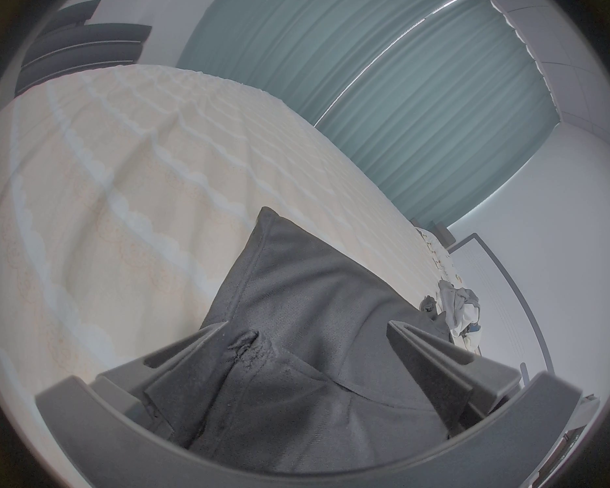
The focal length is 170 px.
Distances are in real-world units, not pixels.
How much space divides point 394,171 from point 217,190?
1.594m

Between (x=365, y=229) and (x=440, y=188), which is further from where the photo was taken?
(x=440, y=188)

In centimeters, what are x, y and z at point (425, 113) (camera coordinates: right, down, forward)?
(96.3, -104.6, 96.0)

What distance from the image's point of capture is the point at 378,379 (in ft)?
0.471

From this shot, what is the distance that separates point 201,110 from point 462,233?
2.196m

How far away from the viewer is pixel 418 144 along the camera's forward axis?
1.139 metres

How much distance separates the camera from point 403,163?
1276 millimetres

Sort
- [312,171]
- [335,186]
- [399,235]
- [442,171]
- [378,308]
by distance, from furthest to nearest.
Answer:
[442,171] → [399,235] → [335,186] → [312,171] → [378,308]

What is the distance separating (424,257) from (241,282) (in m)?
0.990

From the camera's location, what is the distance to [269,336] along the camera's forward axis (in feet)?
0.362

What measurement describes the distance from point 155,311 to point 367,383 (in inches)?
7.43

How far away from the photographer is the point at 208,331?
7.5cm

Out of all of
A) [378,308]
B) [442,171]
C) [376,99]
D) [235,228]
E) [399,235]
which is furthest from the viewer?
[442,171]

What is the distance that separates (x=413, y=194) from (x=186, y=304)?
6.002 ft

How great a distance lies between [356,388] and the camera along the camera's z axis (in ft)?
0.388

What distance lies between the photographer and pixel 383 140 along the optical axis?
1.196 meters

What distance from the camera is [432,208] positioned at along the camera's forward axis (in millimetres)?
1482

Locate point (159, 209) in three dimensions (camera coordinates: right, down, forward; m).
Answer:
(-0.118, -0.027, 0.111)

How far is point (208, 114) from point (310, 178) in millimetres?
239

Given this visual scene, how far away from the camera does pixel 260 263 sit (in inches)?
5.54

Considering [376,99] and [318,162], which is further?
[376,99]

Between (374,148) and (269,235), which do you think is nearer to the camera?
(269,235)

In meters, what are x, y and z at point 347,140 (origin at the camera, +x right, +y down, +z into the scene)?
(0.356, -0.862, 1.265)
